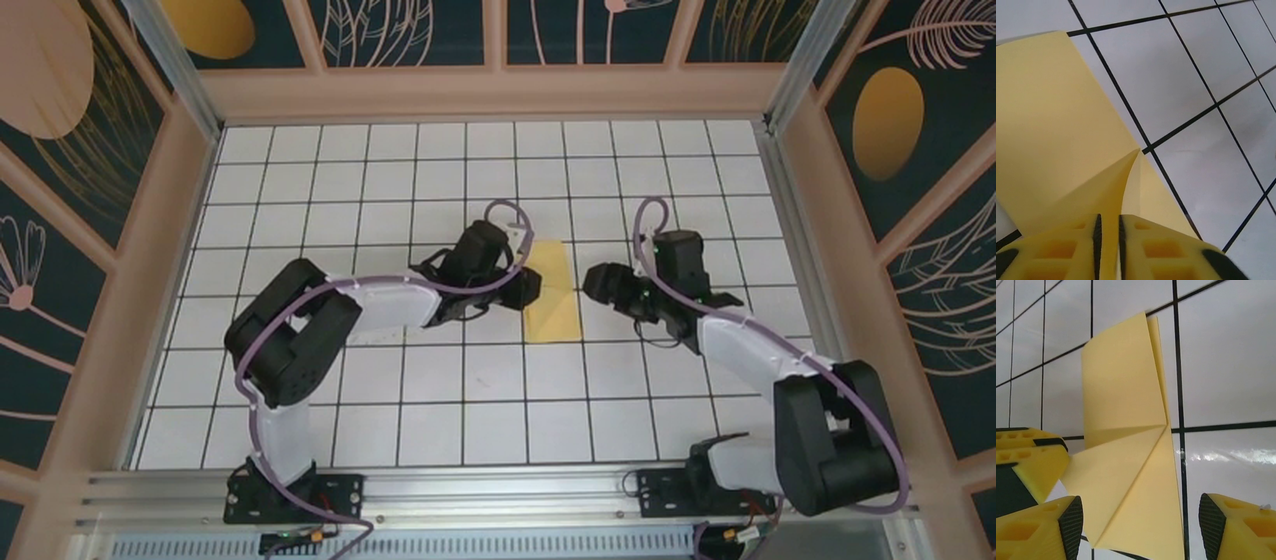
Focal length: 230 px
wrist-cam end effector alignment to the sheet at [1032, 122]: left: 5 centimeters, then up: 2 centimeters
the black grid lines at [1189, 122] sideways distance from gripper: right: 7 centimeters
